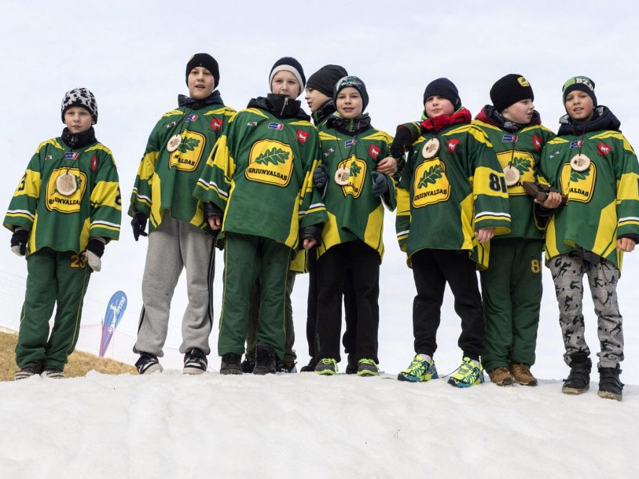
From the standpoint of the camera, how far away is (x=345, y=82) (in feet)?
16.8

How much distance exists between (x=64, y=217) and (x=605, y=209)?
4.08 metres

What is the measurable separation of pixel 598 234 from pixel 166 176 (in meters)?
3.16

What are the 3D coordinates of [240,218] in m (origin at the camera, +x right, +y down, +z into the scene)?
(-0.56, -0.15, 4.70)

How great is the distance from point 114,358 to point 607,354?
12343 millimetres

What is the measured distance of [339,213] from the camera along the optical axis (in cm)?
485

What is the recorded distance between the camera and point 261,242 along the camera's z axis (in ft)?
16.3

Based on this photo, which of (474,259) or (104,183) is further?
(104,183)

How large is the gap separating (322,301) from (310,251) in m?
0.47

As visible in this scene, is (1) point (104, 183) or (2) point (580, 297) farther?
(1) point (104, 183)

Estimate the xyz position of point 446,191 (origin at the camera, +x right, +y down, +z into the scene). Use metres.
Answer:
(0.89, -0.34, 4.58)

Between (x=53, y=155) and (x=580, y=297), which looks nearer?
(x=580, y=297)

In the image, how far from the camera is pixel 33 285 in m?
5.30

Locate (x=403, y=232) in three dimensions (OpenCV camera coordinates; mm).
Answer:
(634, -56, 4970)

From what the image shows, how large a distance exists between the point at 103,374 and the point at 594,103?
402 centimetres

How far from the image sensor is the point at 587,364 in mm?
4594

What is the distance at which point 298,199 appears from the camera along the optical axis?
4931 mm

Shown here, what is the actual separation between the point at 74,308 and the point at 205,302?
115 centimetres

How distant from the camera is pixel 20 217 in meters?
5.37

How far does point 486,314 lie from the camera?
15.7 feet

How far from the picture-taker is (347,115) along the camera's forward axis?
5152mm
